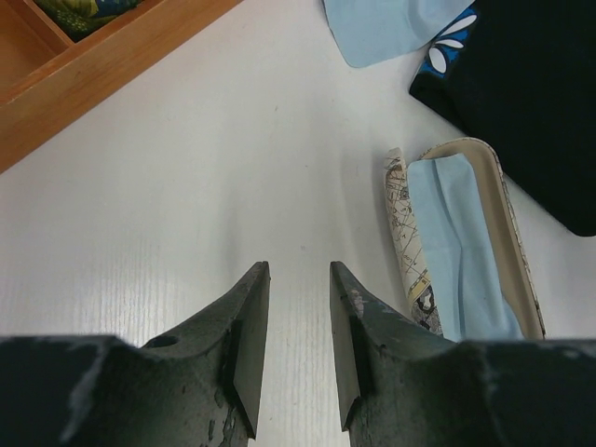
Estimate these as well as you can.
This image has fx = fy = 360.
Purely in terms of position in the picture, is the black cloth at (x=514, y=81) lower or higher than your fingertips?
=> Higher.
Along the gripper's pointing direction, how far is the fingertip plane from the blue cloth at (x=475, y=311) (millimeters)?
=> About 28 mm.
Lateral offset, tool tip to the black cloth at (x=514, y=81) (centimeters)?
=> Right 17.4 cm.
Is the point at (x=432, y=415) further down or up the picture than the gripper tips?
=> Down.
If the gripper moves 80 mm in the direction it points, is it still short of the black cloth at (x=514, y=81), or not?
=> Yep.
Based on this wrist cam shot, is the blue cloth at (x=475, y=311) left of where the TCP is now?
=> Nope.
